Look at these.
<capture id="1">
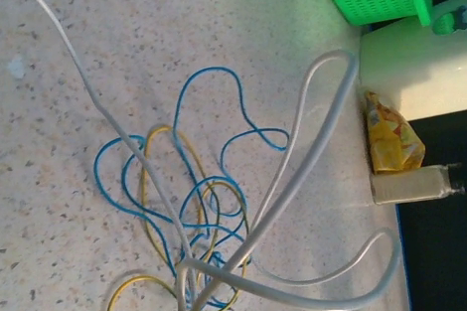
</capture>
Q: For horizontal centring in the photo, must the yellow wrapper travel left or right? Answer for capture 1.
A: left
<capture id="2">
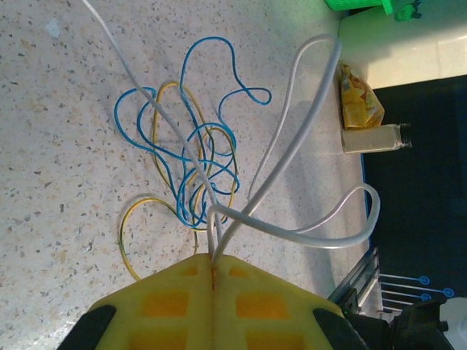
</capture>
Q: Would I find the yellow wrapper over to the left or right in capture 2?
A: right
